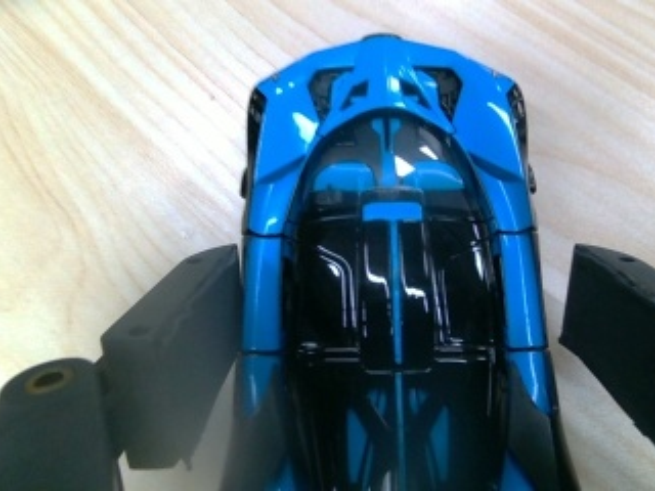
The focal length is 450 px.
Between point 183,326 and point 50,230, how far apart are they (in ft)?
0.285

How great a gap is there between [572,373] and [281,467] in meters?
0.074

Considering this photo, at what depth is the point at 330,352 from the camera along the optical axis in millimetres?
77

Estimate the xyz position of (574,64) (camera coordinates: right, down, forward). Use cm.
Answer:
(7.7, -5.6, 13.2)

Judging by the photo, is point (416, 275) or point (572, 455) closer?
point (416, 275)

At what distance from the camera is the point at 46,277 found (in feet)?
0.417

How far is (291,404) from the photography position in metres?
0.077

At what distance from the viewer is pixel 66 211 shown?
0.133m

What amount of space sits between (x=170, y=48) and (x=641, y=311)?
150mm

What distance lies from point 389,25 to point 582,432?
0.130 metres

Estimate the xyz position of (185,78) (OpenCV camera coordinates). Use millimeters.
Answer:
(-45, -53, 145)

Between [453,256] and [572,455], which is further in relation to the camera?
[572,455]

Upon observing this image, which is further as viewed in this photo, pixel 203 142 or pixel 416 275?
pixel 203 142

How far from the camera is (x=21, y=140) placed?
14.3cm

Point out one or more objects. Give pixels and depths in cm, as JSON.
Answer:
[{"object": "car", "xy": [394, 205], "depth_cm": 7.9}]

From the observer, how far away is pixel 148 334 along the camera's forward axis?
0.208ft

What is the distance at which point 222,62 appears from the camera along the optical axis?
0.145 meters

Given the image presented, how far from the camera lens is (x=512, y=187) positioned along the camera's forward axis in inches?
3.18
